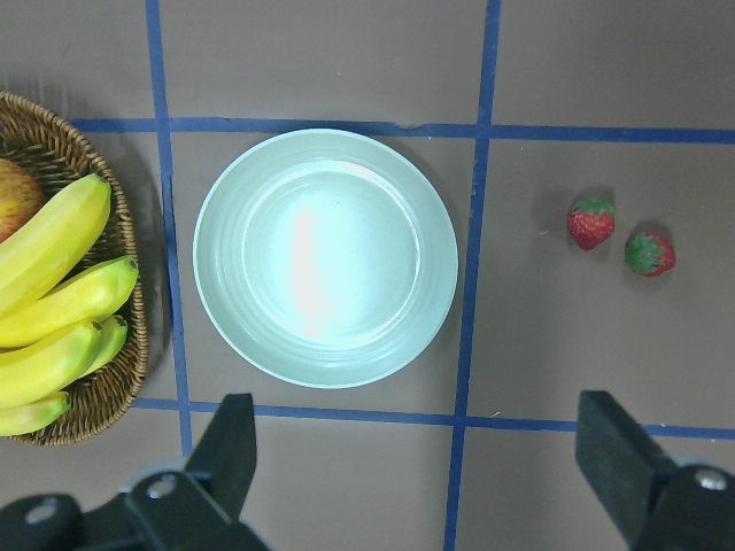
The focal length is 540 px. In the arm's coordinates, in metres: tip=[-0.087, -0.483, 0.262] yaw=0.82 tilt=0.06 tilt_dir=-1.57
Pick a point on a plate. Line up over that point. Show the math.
Plate: pixel (325, 243)
Where the gripper would land: (415, 242)
Gap right in the image ≈ -0.069 m
Gap up in the image ≈ -0.003 m
Image right, in the arm's axes = (cos(yaw), sin(yaw)) = (cos(0.82), sin(0.82)) = (0.682, 0.731)
Image up, in the arm's axes = (-sin(yaw), cos(yaw)) = (-0.731, 0.682)
Move = gap right * image right + gap up * image up = -0.069 * (0.682, 0.731) + (-0.003) * (-0.731, 0.682) = (-0.045, -0.052) m
Target = tip + move = (-0.087, -0.483) + (-0.045, -0.052) = (-0.132, -0.535) m
Length of the move = sqrt((-0.045)^2 + (-0.052)^2) = 0.069 m
Already lined up (within 0.02 m)? 0.069 >= 0.02, so no
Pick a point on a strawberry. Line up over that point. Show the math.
Strawberry: pixel (590, 220)
Where the gripper would land: (415, 242)
Gap right in the image ≈ 0.122 m
Gap up in the image ≈ 0.017 m
Image right, in the arm's axes = (cos(yaw), sin(yaw)) = (cos(0.82), sin(0.82)) = (0.682, 0.731)
Image up, in the arm's axes = (-sin(yaw), cos(yaw)) = (-0.731, 0.682)
Move = gap right * image right + gap up * image up = 0.122 * (0.682, 0.731) + 0.017 * (-0.731, 0.682) = (0.071, 0.101) m
Target = tip + move = (-0.087, -0.483) + (0.071, 0.101) = (-0.016, -0.382) m
Length of the move = sqrt(0.071^2 + 0.101^2) = 0.123 m
Already lined up (within 0.02 m)? 0.123 >= 0.02, so no
